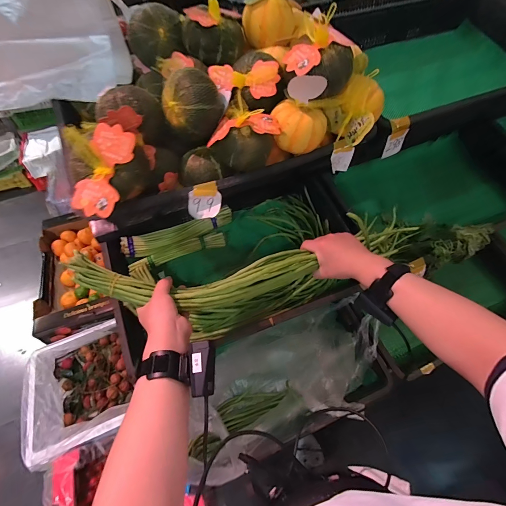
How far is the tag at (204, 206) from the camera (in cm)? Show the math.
Edge pixels: (188, 204), (221, 204)
Physical span: about 5.9 cm
Apparent span = 221 - 188 = 33 px
Focal length: about 290 px
Distance from the camera = focal length * physical span / apparent span = 290 * 5.9 / 33 = 51.8 cm
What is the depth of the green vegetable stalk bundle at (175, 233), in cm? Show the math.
Edge pixels: (121, 251), (231, 218)
Physical span: about 30.7 cm
Apparent span = sqrt((231 - 121)^2 + (251 - 218)^2) = 115 px
Distance from the camera = focal length * physical span / apparent span = 290 * 30.7 / 115 = 77.4 cm
